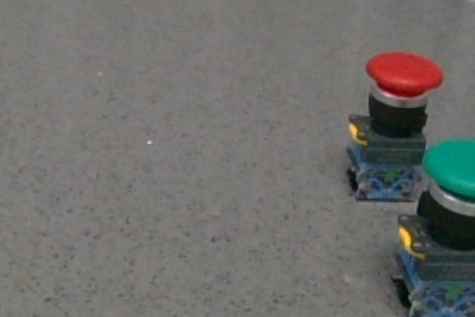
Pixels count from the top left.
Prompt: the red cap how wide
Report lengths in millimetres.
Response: 36 mm

